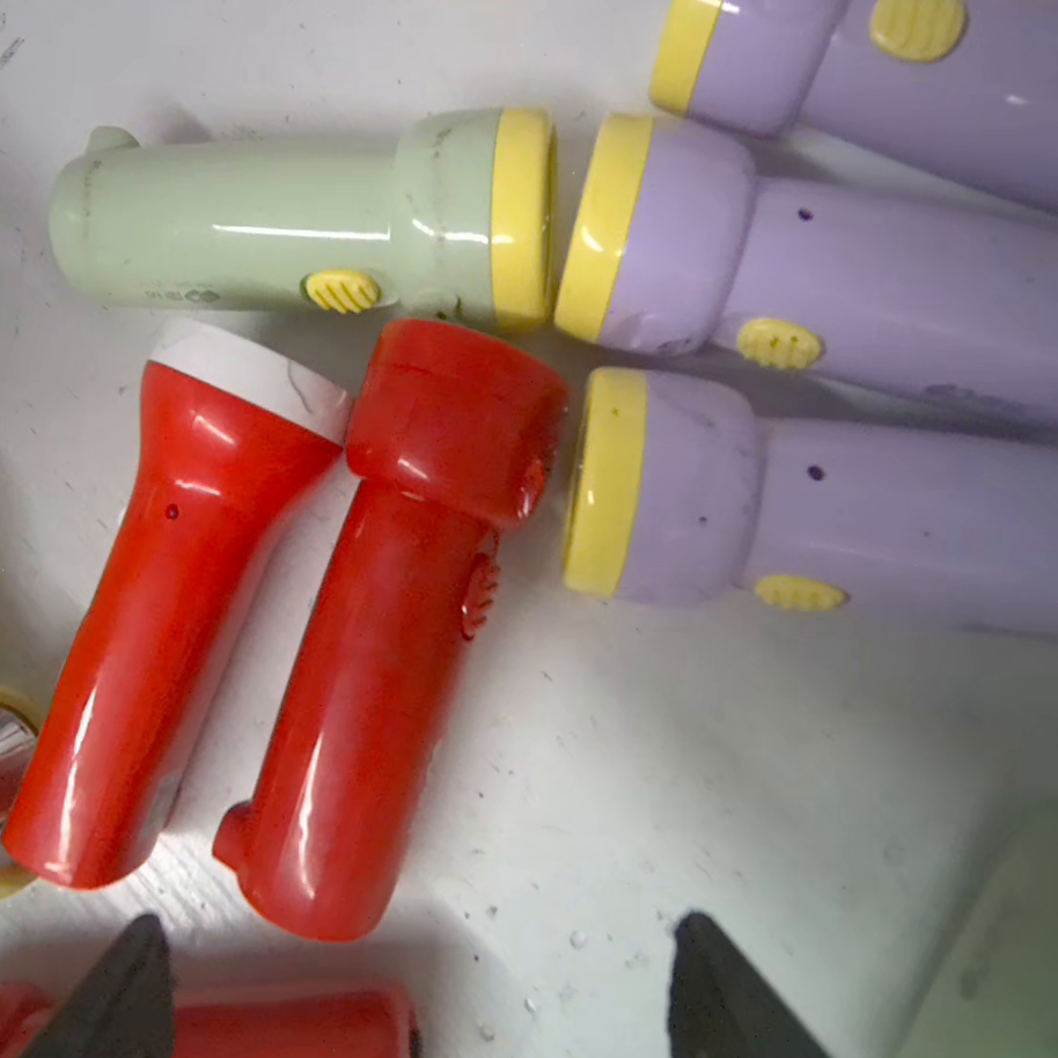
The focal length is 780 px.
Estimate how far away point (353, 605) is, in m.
0.16
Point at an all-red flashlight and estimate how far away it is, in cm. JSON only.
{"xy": [455, 419], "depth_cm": 15.5}
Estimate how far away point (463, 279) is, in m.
0.17
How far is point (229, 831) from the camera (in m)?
0.17
